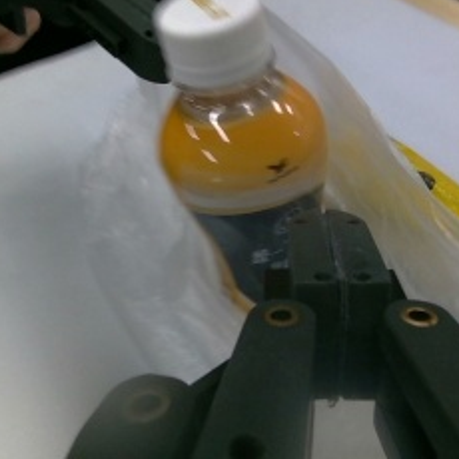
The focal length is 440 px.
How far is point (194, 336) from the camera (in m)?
0.230
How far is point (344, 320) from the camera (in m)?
0.078
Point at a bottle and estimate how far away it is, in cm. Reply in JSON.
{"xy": [242, 146], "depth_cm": 13.4}
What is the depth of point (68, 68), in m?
0.442
